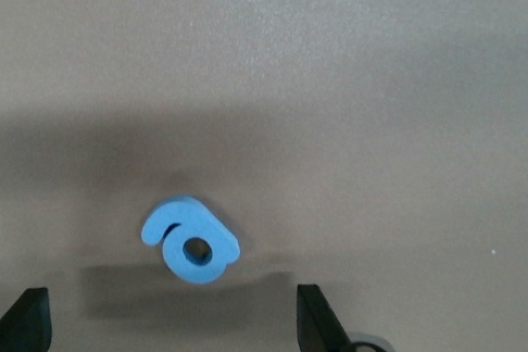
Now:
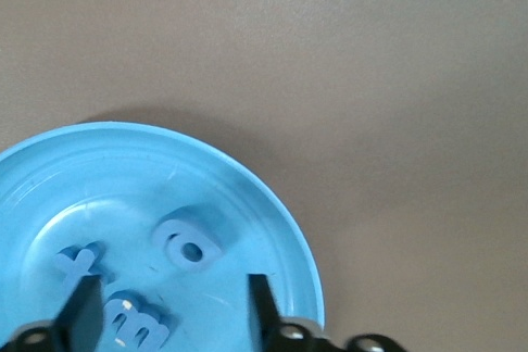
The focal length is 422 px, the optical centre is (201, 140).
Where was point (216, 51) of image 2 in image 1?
out of view
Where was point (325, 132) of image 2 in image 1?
out of view
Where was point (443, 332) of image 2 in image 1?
out of view
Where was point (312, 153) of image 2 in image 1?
out of view
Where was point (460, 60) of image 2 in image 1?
out of view
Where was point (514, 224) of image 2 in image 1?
out of view
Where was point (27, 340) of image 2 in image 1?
on the gripper
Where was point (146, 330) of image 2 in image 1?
out of view
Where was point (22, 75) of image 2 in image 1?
out of view
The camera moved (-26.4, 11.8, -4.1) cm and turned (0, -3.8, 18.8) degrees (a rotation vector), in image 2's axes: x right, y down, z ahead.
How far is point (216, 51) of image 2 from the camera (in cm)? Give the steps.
Same point in image 1: out of view, so can't triangulate
Estimated depth: about 21.0 cm
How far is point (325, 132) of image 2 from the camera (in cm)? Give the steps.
Same point in image 1: out of view, so can't triangulate
Estimated depth: about 21.4 cm
